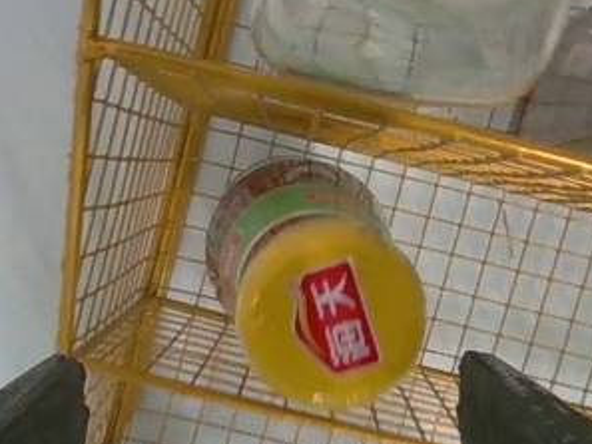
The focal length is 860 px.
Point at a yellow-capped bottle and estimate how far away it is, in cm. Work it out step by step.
Location: (317, 281)
Edges: (234, 319), (393, 247)
Span in pixels = sqrt((393 - 234)**2 + (319 - 247)**2) = 175 px
Real span ~ 3.0 cm
Distance from the camera = focal length * real span / span in pixels = 860 * 3.0 / 175 = 14.7 cm
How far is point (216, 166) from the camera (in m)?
0.370
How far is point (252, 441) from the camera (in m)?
0.386
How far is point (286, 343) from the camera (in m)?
0.147
